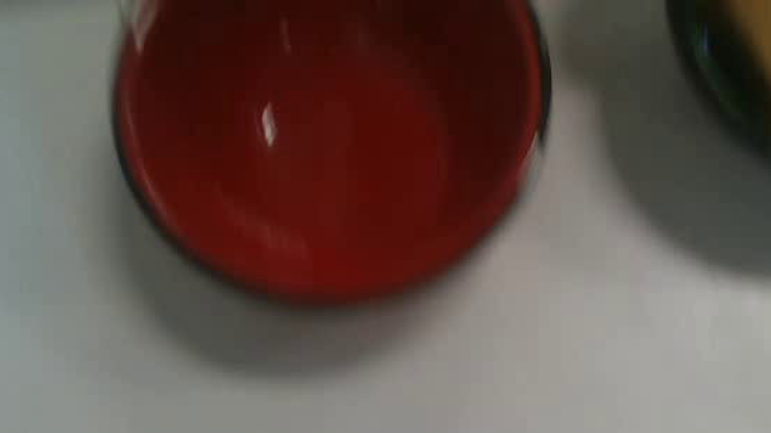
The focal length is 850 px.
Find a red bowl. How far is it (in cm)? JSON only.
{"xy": [329, 140], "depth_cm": 34.3}
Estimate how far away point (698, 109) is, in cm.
35.4
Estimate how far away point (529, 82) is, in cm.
30.2
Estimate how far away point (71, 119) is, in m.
0.35
